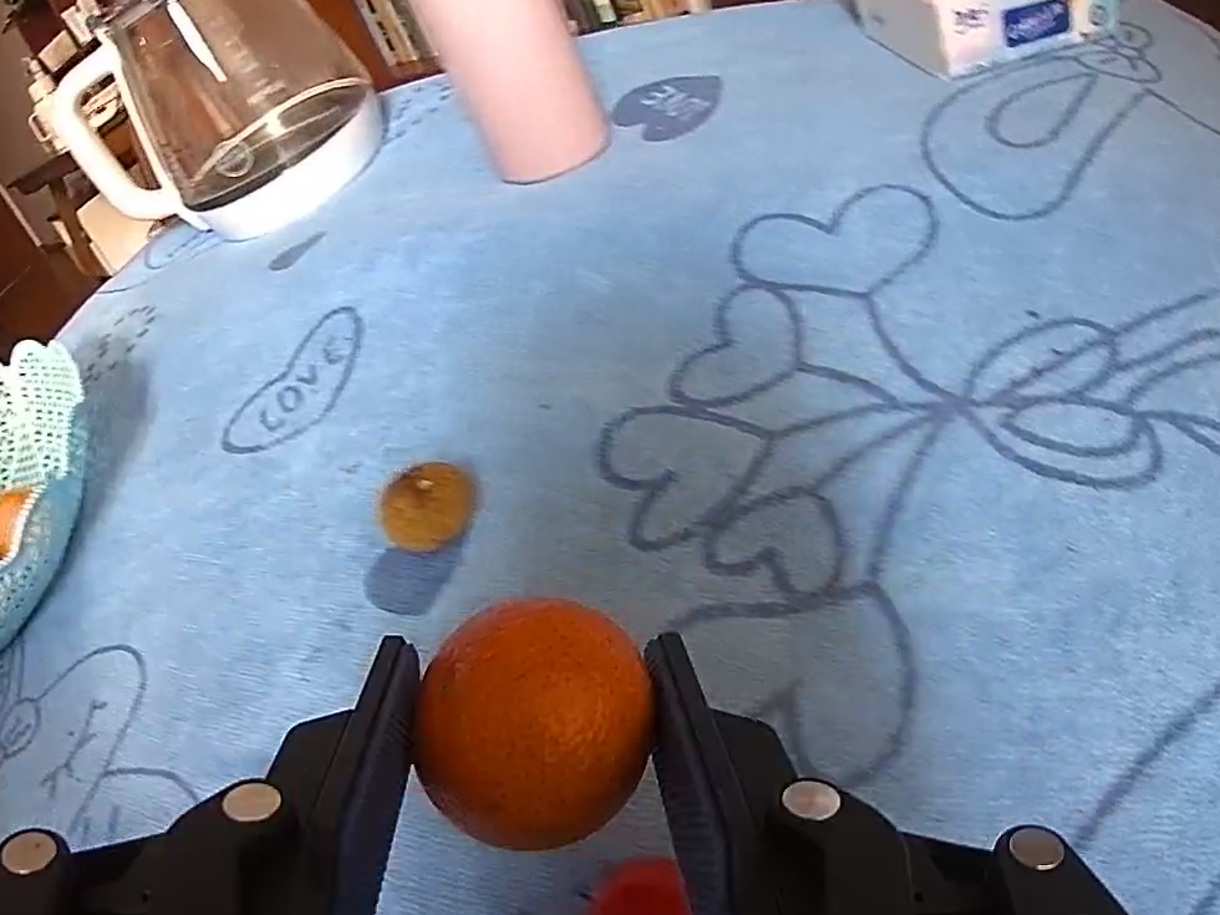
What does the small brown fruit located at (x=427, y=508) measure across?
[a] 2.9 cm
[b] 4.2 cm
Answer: a
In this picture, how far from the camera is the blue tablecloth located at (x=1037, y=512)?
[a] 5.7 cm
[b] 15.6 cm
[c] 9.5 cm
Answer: b
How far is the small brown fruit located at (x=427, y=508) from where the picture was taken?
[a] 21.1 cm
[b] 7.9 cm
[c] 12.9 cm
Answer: a
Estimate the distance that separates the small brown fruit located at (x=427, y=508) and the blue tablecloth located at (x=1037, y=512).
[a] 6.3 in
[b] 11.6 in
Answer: a
